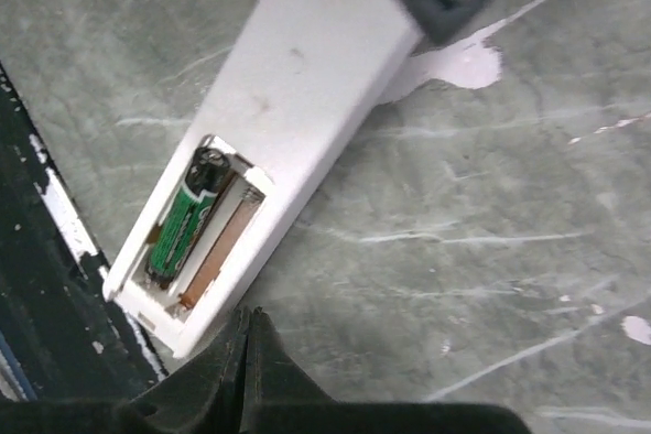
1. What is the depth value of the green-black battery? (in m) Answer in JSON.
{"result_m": 0.127}
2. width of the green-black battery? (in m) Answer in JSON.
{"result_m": 0.010}
